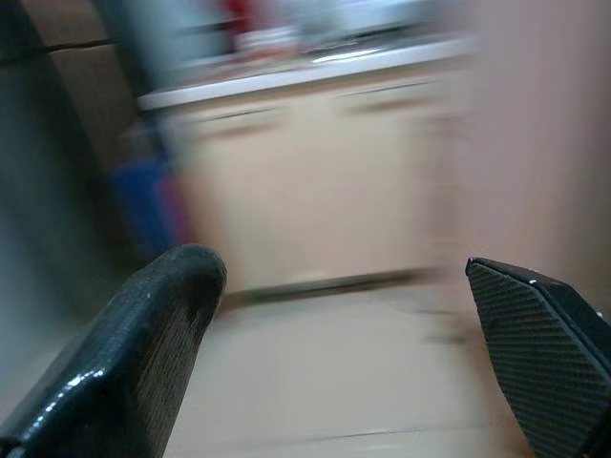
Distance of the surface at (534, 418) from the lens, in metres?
Roughly 0.076 m.
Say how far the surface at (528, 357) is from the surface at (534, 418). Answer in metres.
Roughly 0.012 m.
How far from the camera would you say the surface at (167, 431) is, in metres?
Roughly 0.074 m.
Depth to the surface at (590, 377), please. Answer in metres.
Roughly 0.062 m.
